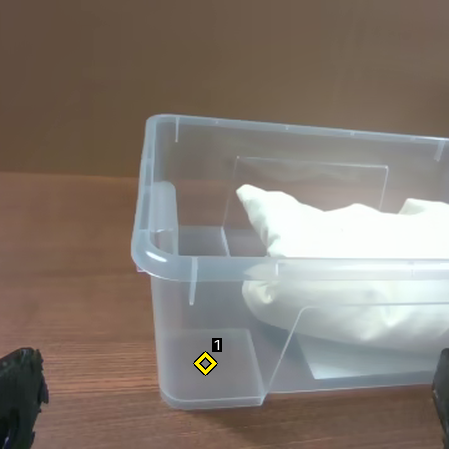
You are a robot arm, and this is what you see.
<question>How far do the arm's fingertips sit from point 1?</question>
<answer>16.7 cm</answer>
